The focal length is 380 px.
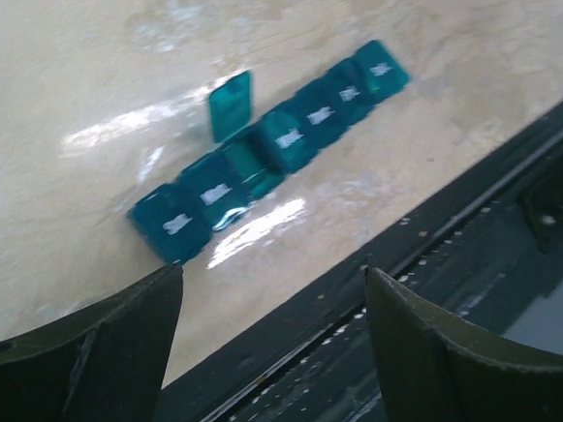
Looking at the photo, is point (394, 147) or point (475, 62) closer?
point (394, 147)

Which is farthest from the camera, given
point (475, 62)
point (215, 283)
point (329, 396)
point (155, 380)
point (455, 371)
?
point (475, 62)

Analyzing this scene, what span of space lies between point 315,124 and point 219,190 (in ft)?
0.246

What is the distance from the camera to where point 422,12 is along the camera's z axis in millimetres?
308

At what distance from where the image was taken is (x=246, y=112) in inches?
8.22

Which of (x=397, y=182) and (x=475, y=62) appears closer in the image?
(x=397, y=182)

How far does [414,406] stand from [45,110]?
0.692ft

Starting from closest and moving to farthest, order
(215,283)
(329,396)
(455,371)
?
(455,371)
(215,283)
(329,396)

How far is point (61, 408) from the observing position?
7.0cm

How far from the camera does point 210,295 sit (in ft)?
0.762

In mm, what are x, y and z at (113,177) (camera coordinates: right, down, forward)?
(-92, -18, 209)

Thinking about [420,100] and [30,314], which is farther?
[420,100]

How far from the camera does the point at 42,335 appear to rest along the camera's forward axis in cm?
8.0

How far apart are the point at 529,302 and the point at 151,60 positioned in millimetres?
389

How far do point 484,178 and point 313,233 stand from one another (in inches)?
7.46

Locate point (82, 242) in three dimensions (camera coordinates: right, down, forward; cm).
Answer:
(-10.5, 1.7, 20.3)

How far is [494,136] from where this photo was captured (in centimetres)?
34.9

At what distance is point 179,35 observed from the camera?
22.5cm

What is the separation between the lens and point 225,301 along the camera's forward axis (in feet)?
0.775

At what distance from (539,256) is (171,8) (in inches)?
15.32

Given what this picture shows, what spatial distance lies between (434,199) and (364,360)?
143 millimetres

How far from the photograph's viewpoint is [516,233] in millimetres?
353

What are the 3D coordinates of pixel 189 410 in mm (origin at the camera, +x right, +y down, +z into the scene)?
(-55, 120, 227)
